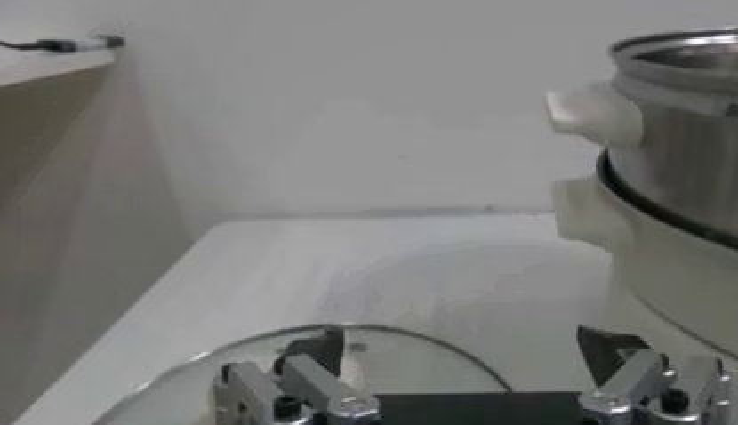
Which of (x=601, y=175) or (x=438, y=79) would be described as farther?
(x=438, y=79)

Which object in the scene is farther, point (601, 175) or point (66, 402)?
point (66, 402)

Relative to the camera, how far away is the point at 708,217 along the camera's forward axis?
246 mm

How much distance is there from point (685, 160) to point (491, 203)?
0.46m

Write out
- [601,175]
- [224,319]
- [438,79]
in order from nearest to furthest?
[601,175] < [224,319] < [438,79]

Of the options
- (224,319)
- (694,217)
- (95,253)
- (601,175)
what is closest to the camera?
(694,217)

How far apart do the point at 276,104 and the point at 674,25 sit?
457mm

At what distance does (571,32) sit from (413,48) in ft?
0.58

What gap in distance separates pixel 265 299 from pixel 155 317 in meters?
0.10

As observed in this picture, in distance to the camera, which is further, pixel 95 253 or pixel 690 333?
pixel 95 253

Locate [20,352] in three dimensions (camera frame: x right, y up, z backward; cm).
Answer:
(-50.7, -20.5, -91.1)

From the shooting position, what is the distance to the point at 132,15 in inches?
27.54

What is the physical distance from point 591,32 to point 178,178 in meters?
0.53

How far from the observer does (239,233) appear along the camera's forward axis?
2.382 ft

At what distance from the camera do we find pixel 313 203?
74.8 cm

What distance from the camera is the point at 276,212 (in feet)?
2.50

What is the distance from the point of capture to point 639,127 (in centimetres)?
27.7

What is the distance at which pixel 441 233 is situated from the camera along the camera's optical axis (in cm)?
66.9

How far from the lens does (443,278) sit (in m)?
0.57

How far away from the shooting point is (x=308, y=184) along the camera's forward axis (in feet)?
2.43

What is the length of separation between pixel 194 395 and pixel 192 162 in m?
0.39

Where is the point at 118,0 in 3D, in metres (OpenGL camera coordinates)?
(-0.285, 0.242, -0.697)

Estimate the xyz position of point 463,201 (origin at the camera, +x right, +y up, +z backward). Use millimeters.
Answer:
(117, 13, -713)
